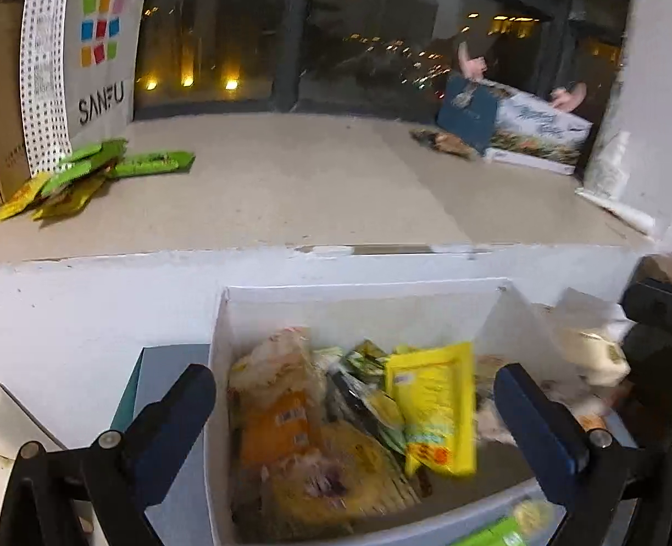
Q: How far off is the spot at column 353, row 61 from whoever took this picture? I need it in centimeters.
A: 67.3
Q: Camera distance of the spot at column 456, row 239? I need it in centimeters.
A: 35.3
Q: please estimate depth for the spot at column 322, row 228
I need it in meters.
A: 0.339
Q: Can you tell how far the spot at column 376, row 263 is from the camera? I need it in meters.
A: 0.329
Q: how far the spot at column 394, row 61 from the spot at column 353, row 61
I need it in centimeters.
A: 9.8
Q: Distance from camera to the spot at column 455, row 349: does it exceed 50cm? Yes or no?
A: no
